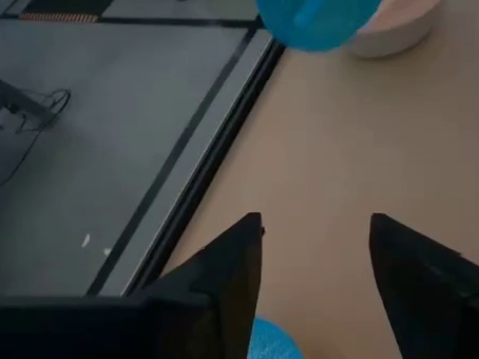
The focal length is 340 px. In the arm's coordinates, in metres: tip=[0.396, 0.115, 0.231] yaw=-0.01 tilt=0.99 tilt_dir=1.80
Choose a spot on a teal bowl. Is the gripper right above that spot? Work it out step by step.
Teal bowl: at (314, 10)
Going straight down, the gripper lands at: (397, 337)
Error right in the picture ≈ -0.010 m
Error up in the picture ≈ 0.226 m
Picture right, in the arm's axes = (cos(yaw), sin(yaw)) = (cos(-0.01), sin(-0.01)) = (1.000, -0.010)
Picture up, in the arm's axes = (-sin(yaw), cos(yaw)) = (0.010, 1.000)
Move = error right * picture right + error up * picture up = -0.010 * (1.000, -0.010) + 0.226 * (0.010, 1.000) = (-0.008, 0.226) m
Target = tip + move = (0.396, 0.115) + (-0.008, 0.226) = (0.388, 0.341) m
Distance to move = sqrt((-0.008)^2 + 0.226^2) = 0.226 m
Lined up (within 0.02 m)? 0.226 >= 0.02, so no
